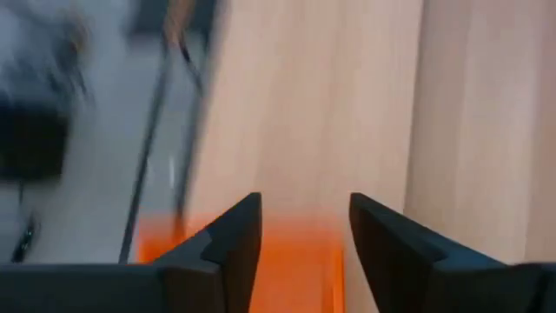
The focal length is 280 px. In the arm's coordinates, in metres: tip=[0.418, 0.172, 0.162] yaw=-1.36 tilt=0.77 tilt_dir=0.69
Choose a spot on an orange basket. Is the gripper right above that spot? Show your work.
Orange basket: pixel (300, 269)
Going straight down, the gripper lands at: (359, 228)
Gap right in the image ≈ -0.050 m
Gap up in the image ≈ -0.031 m
Image right, in the arm's axes = (cos(yaw), sin(yaw)) = (cos(-1.36), sin(-1.36)) = (0.209, -0.978)
Image up, in the arm's axes = (-sin(yaw), cos(yaw)) = (0.978, 0.209)
Move = gap right × image right + gap up × image up = -0.050 × (0.209, -0.978) + (-0.031) × (0.978, 0.209) = (-0.041, 0.042) m
Goal = tip + move = (0.418, 0.172) + (-0.041, 0.042) = (0.377, 0.214) m
Distance to move = √((-0.041)² + 0.042²) = 0.059 m
Lined up (within 0.02 m)? 0.059 ≥ 0.02, so no
